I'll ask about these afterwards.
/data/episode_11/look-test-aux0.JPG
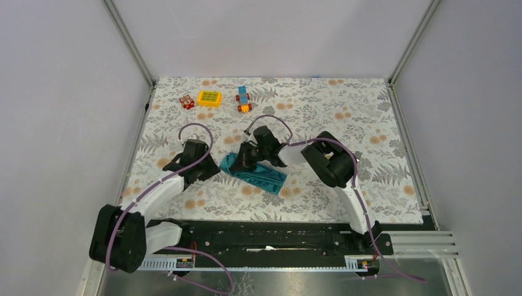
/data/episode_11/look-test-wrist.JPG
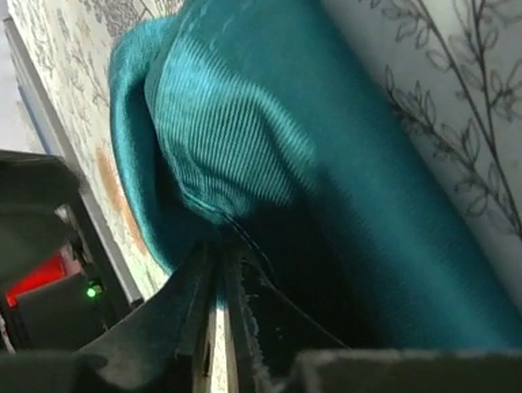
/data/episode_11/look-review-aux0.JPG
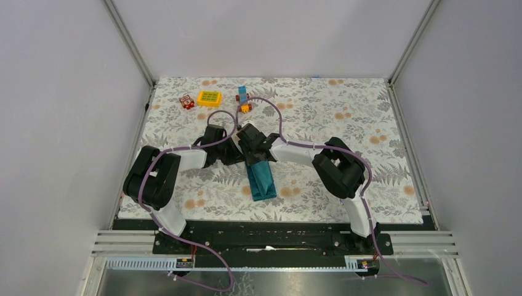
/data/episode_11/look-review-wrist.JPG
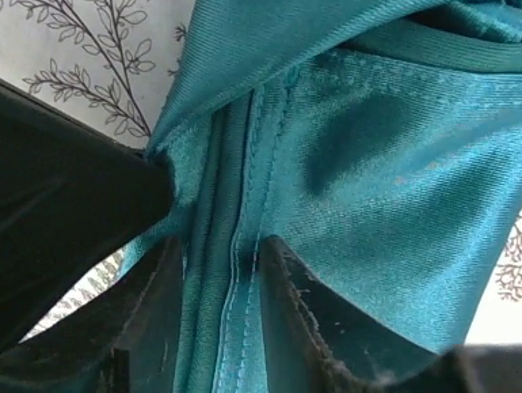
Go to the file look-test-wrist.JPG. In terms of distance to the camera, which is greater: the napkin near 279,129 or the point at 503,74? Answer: The napkin near 279,129
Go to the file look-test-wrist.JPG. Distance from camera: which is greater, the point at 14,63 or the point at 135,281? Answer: The point at 14,63
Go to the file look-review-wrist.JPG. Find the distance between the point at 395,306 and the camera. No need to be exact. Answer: 15 cm
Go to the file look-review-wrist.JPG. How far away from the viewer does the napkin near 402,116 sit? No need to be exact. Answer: 13 cm
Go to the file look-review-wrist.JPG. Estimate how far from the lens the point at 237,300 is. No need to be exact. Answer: 15 cm
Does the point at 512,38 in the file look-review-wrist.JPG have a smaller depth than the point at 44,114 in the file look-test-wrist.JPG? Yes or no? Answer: Yes
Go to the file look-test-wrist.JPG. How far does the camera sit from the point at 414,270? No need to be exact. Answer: 9 cm
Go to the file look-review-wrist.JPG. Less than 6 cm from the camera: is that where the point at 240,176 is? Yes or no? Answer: No
